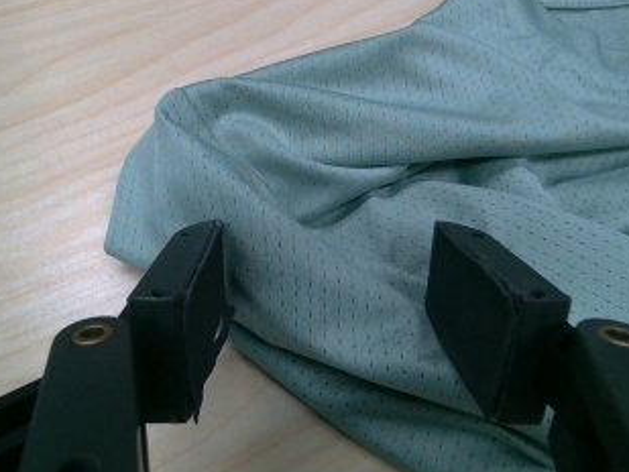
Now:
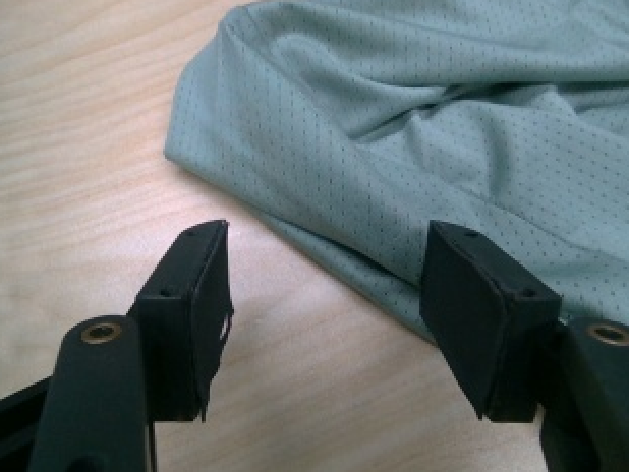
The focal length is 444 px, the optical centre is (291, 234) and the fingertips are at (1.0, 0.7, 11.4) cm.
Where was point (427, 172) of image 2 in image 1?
[387, 261]
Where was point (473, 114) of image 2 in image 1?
[437, 198]
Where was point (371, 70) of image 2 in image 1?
[324, 150]
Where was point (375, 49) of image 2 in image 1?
[327, 128]
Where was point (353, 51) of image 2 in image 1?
[303, 131]
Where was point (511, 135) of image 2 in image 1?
[481, 221]
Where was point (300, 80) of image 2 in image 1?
[245, 163]
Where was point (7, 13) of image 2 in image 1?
out of view
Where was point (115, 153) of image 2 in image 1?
[49, 243]
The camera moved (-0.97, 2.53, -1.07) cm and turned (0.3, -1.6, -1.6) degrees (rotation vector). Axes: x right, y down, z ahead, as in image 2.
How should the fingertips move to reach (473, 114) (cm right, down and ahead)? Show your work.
Same point in image 1: (437, 198)
Lens distortion: small
Corrected for the turn = (437, 198) rotated by (-0.3, 1.6, 1.6) degrees = (452, 204)
Parallax in y = 204 - 114 = 90 px
Pixels from centre = 204 - 234 = -30 px
Depth = (focal length × move down - pixels from centre × move ahead) / parallax = (444 × 2.53 - (-30) × (-1.07)) / 90 = (1123.32 - 32.1) / 90 = 1091.22 / 90 = 12.1 cm
Right of the camera = (x - centre x) × depth / focal length = (473 - 291) × 12.1 / 444 = 5.0 cm
Down from the camera = (y - centre y) × depth / focal length = (114 - 234) × 12.1 / 444 = -3.3 cm
Offset = (right, down, depth) - fingertips = (5.0, -3.3, 12.1) - (1.0, 0.7, 11.4) = (4.0, -4.0, 0.7) cm
Between the fingers? no
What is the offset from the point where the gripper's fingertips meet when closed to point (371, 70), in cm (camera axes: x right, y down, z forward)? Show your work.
Same point in image 1: (324, 150)
Lens distortion: small
Corrected for the turn = (324, 150) rotated by (-0.3, 1.6, 1.6) degrees = (339, 153)
Parallax in y = 153 - 70 = 83 px
Pixels from centre = 153 - 234 = -81 px
Depth = (focal length × move down - pixels from centre × move ahead) / parallax = (444 × 2.53 - (-81) × (-1.07)) / 83 = (1123.32 - 86.67) / 83 = 1036.65 / 83 = 12.5 cm
Right of the camera = (x - centre x) × depth / focal length = (371 - 291) × 12.5 / 444 = 2.3 cm
Down from the camera = (y - centre y) × depth / focal length = (70 - 234) × 12.5 / 444 = -4.6 cm
Offset = (right, down, depth) - fingertips = (2.3, -4.6, 12.5) - (1.0, 0.7, 11.4) = (1.3, -5.3, 1.1) cm
Between the fingers? no
